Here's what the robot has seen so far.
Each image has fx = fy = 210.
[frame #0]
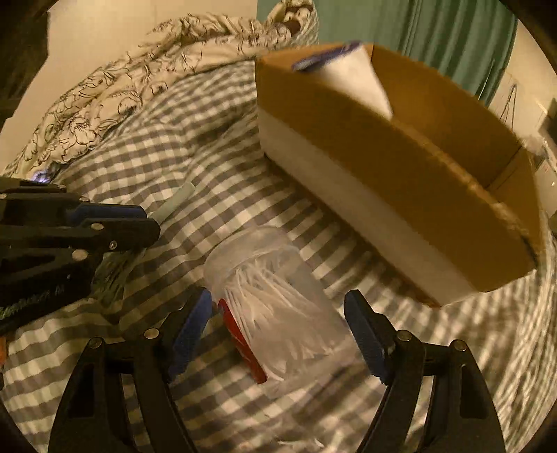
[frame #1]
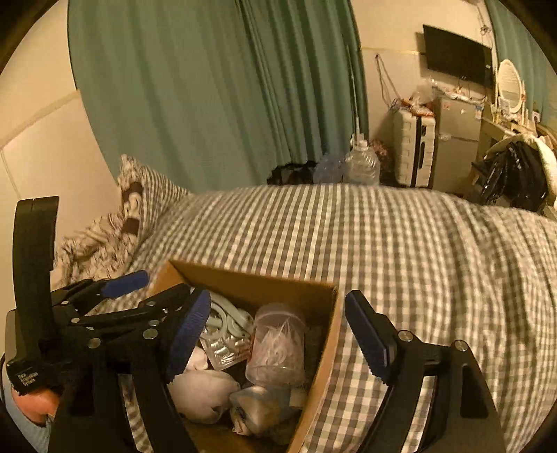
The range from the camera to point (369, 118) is 1595 mm.
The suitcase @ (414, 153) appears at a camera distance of 1264 mm.
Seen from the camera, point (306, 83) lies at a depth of 1553 mm.
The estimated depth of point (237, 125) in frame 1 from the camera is 1344 mm.
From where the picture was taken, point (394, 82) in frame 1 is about 1272 mm away.
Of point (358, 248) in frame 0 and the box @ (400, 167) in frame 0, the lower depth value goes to the box @ (400, 167) in frame 0.
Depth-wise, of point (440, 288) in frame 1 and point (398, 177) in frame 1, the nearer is point (440, 288) in frame 1.
